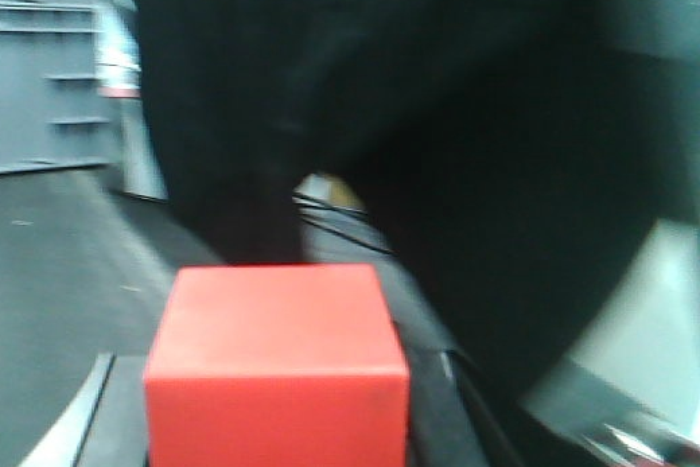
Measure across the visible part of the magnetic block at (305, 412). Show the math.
Real size ≈ 3.3 cm
Endpoints: (147, 412), (408, 412)
Size in the image = 408 - 147 = 261 px
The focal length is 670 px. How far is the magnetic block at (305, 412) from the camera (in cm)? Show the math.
Distance from the camera = focal length × real size / size in the image = 670 × 3.3 / 261 = 8.5 cm
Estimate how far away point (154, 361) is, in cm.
8.3
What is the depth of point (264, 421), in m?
0.082
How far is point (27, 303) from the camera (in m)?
0.680
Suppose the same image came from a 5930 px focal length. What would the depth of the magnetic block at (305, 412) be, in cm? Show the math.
Distance from the camera = focal length × real size / size in the image = 5930 × 3.3 / 261 = 75.0 cm
